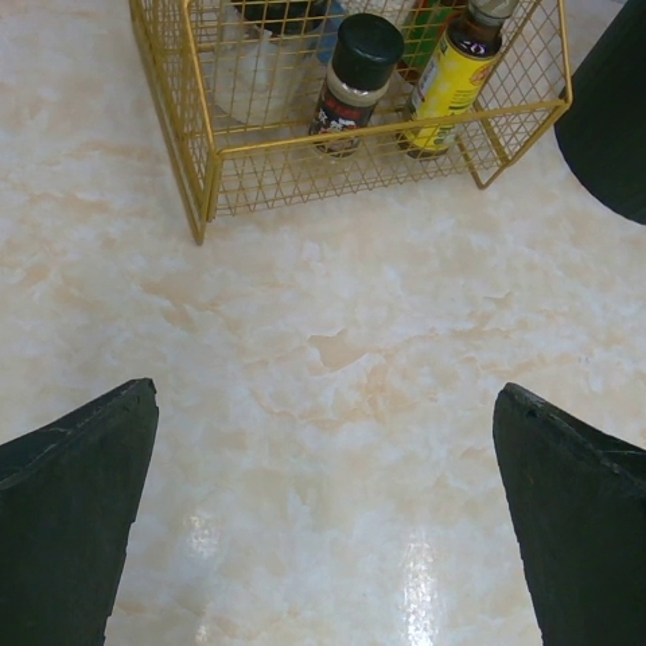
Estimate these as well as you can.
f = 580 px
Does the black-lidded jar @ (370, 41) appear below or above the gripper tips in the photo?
above
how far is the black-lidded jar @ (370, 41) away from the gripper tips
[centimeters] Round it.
27 cm
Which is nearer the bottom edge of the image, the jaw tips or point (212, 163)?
the jaw tips
